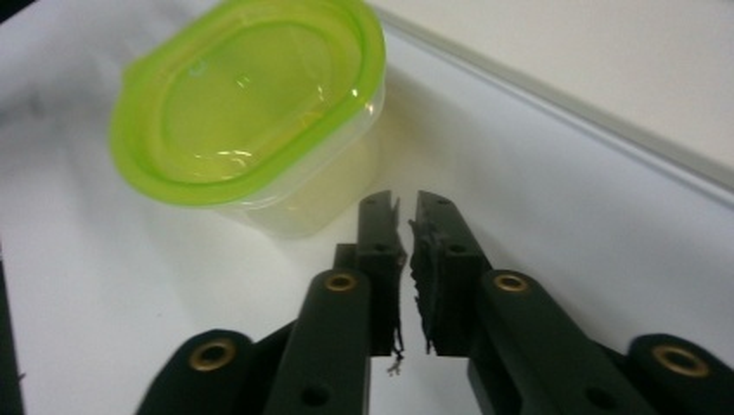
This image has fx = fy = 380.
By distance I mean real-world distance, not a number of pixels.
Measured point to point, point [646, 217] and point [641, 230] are 0.6 cm apart.
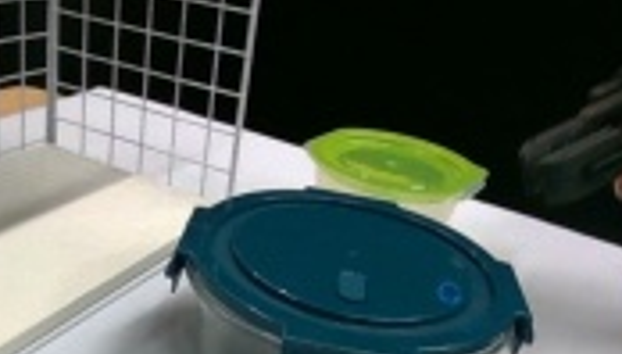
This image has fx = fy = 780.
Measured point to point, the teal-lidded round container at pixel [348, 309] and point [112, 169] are 28.2 cm apart.
